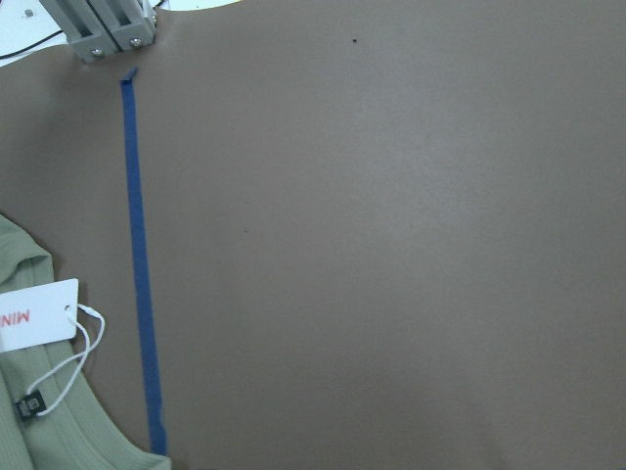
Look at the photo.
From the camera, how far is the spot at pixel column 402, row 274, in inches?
Roughly 10.9 in from the viewpoint.

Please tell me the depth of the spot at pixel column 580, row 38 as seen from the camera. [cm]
Roughly 33.0 cm from the viewpoint.

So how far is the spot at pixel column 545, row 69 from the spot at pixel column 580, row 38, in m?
That's roughly 0.039 m.

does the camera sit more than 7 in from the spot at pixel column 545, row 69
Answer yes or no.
Yes.

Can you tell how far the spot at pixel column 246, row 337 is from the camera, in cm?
Close to 27.3 cm.

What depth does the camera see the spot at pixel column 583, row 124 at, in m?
I'd say 0.302 m.

